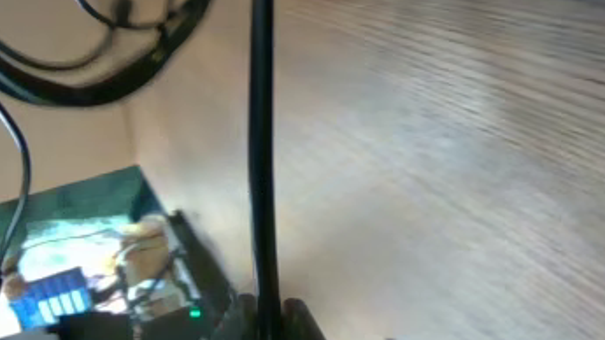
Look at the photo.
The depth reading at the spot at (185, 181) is 62 centimetres.
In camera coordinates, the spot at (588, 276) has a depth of 14 centimetres.
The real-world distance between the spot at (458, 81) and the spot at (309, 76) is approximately 10 centimetres.
